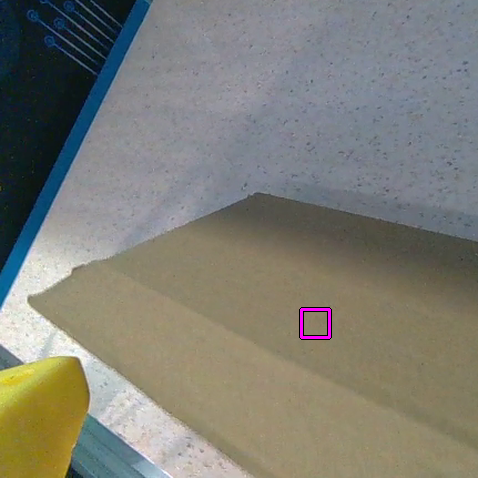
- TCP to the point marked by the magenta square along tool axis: 10.3 centimeters
